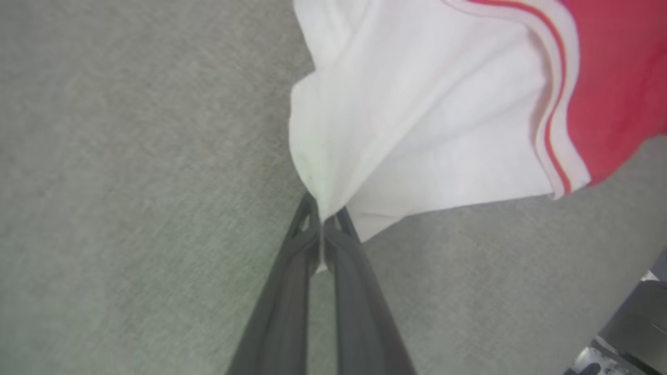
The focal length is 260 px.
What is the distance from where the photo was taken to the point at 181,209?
0.112 meters

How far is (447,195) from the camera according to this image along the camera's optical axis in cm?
11.6

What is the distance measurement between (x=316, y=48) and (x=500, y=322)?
0.158 m

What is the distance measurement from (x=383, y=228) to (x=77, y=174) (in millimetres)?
143

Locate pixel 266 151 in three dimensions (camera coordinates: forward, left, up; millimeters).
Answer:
(111, 29, 12)

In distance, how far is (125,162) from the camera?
0.367 ft

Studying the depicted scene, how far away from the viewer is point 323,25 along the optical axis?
0.108m

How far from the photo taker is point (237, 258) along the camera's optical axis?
0.112 m

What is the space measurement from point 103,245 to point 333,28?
0.142 metres

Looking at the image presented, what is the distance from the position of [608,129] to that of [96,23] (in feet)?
0.823

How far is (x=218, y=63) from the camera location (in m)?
0.110

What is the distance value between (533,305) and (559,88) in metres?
0.108

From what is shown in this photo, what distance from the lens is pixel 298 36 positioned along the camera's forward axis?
0.358ft

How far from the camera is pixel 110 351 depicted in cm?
11.4

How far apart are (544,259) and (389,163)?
0.310 feet

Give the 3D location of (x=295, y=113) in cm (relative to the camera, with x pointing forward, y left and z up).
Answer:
(10.9, 1.6, 2.9)

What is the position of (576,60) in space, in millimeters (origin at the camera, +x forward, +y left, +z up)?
(112, -115, 56)

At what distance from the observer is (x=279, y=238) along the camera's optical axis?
0.368ft
